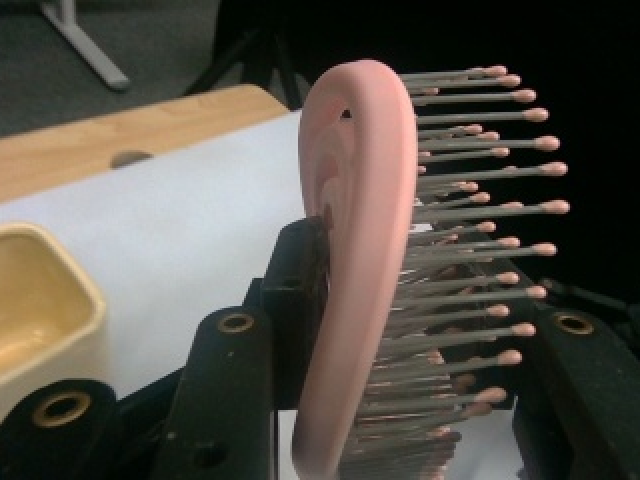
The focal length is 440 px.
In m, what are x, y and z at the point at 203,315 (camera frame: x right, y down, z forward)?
(-0.094, 0.061, 0.355)

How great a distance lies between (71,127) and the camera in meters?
0.469

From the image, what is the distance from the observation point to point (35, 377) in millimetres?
196

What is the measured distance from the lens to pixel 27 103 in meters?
1.317

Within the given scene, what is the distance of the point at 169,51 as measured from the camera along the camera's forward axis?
5.724 ft

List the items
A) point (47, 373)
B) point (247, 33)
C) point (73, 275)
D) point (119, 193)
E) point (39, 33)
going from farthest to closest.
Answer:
point (39, 33) → point (247, 33) → point (119, 193) → point (73, 275) → point (47, 373)

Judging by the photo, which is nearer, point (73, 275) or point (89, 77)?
point (73, 275)

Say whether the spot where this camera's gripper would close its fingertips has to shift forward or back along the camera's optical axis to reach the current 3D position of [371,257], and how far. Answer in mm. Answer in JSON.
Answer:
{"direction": "back", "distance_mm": 54}

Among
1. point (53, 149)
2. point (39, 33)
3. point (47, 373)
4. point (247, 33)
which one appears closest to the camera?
point (47, 373)

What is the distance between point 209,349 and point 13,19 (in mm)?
1977

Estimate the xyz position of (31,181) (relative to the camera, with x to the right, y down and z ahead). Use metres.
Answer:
(-0.264, -0.054, 0.407)

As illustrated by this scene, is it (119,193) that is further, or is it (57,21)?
(57,21)

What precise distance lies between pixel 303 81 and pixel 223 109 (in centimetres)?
103.5

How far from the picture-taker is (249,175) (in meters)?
0.481

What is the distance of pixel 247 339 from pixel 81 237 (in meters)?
0.349

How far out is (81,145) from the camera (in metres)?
0.456

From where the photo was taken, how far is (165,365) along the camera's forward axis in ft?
1.043

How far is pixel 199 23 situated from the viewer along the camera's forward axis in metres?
1.969

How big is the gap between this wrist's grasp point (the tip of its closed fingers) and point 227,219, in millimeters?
336

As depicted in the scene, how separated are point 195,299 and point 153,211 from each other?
0.333 feet

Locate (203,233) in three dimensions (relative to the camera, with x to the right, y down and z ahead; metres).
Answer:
(-0.108, -0.006, 0.409)

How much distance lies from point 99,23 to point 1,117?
67.6cm

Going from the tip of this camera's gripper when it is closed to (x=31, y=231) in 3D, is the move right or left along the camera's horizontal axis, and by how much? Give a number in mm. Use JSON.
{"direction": "left", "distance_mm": 165}

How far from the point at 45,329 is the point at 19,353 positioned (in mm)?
20

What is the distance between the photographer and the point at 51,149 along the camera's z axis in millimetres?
439

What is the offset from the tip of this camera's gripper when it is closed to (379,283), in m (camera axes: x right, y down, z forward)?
(-0.007, 0.004, -0.054)

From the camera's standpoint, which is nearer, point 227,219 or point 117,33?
point 227,219
